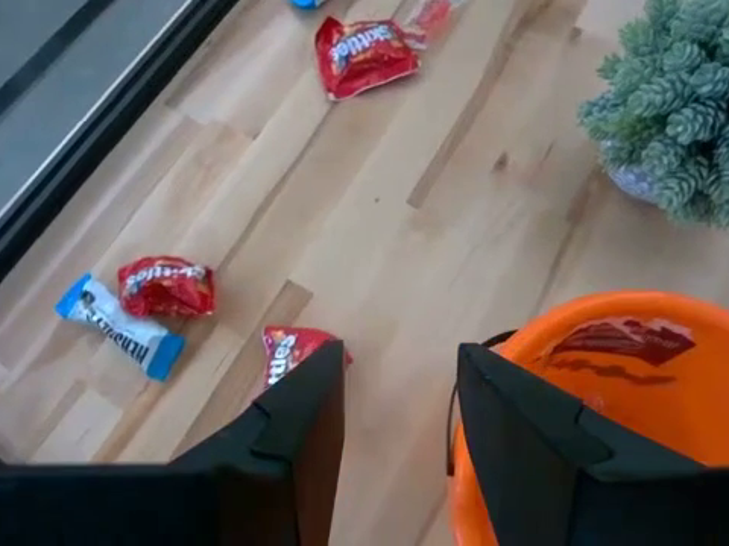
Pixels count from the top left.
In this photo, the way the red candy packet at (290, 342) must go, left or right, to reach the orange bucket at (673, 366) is right.
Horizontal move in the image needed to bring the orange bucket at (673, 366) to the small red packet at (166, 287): left.
